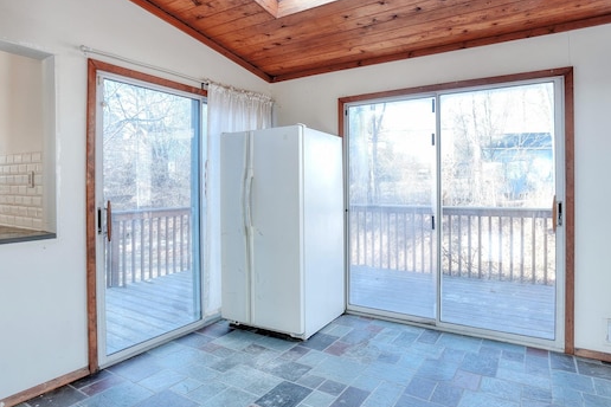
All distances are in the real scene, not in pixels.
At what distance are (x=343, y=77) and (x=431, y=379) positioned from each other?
2.54 m

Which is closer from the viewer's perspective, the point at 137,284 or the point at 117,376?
the point at 117,376

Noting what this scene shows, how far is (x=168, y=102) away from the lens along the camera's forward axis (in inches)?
112

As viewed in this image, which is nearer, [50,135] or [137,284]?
[50,135]

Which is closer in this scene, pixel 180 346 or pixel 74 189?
pixel 74 189

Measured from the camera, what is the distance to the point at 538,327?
2.67 meters

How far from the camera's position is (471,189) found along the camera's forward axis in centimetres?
281

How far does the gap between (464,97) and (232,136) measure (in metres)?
1.93

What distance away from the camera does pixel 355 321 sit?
3189mm

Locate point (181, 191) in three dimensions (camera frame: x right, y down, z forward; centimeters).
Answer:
(-102, -11, 298)

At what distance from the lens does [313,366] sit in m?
2.42

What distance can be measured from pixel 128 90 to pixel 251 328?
2.11m

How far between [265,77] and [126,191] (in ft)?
6.01

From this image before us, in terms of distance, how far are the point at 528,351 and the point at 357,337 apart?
123cm

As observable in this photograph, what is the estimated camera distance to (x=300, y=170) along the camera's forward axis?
2.66m

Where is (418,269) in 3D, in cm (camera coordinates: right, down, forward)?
(100, 57, 312)

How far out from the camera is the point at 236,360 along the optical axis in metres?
2.54

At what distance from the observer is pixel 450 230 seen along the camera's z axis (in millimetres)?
2913

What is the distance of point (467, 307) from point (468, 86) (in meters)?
1.80

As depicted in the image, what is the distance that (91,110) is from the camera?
2.30 meters

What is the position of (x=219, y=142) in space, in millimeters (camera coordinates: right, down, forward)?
(-732, -529, 3061)
